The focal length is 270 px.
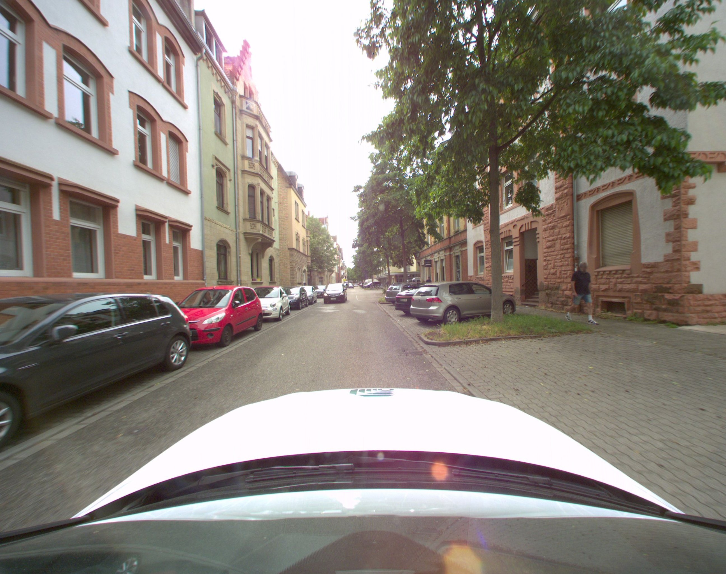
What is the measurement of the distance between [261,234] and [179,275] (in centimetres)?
642

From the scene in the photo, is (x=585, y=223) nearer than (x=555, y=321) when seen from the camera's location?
No

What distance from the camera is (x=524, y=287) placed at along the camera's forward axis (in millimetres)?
13383

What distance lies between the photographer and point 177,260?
35.4 feet

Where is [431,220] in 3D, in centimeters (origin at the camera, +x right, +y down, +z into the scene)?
(229, -229, 978)

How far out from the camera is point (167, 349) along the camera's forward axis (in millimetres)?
4784

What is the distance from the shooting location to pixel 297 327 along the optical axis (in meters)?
9.74

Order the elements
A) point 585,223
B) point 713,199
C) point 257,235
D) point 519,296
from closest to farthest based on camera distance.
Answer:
point 713,199 < point 585,223 < point 519,296 < point 257,235

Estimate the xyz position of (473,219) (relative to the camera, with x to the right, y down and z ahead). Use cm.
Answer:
(383, -236, 988)

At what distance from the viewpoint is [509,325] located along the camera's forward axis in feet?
23.6

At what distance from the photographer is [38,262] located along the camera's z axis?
586 cm

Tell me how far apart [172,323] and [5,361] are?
2.35 metres

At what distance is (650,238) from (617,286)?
166cm

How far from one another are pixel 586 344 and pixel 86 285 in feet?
38.0

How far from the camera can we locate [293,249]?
29.5 m

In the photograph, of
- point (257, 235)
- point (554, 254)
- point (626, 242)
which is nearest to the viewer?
point (626, 242)

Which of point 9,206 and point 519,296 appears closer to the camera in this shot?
point 9,206

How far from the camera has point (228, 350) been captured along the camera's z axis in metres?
6.41

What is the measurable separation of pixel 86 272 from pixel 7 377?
603 cm

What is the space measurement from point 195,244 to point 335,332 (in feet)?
24.9

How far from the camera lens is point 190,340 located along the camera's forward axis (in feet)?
17.8

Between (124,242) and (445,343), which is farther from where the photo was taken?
(124,242)

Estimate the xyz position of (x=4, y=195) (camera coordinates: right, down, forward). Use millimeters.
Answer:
(-7656, -1877, 5726)
